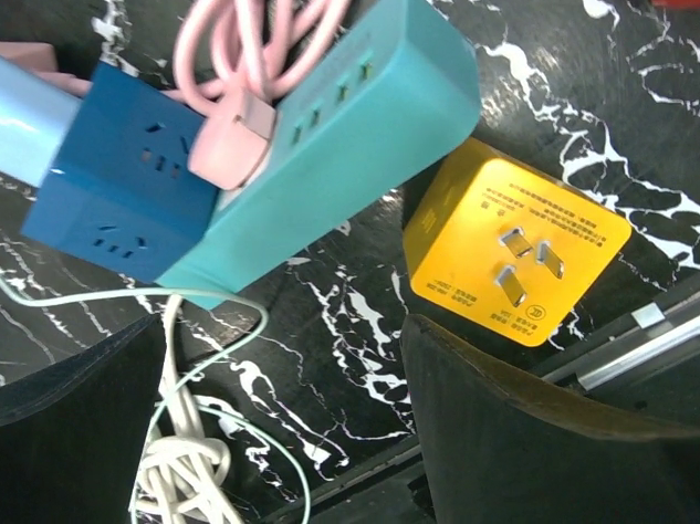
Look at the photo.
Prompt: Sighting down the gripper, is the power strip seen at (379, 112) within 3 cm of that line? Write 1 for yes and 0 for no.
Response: 0

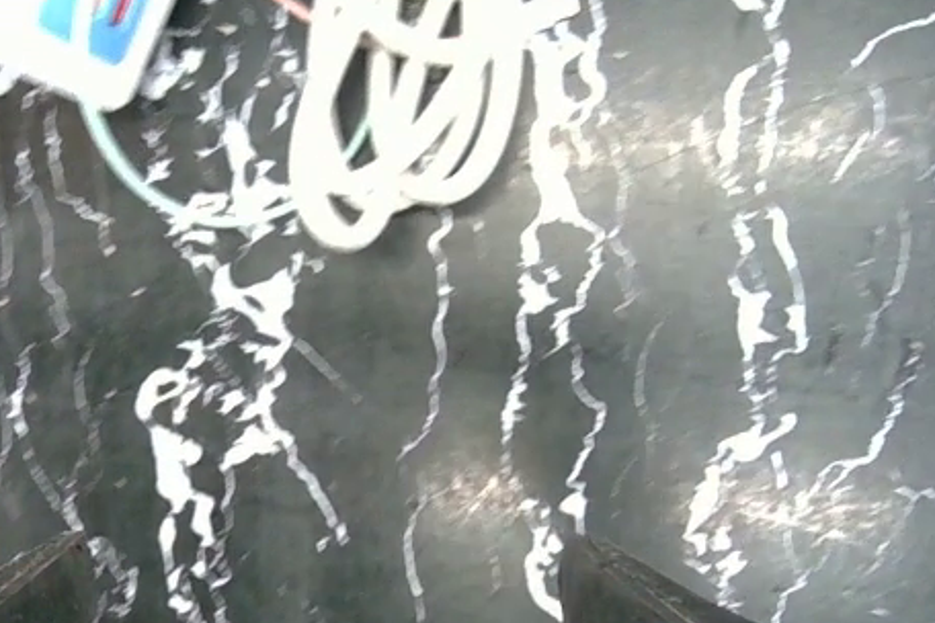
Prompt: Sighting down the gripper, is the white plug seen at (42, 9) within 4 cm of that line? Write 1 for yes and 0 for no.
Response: 0

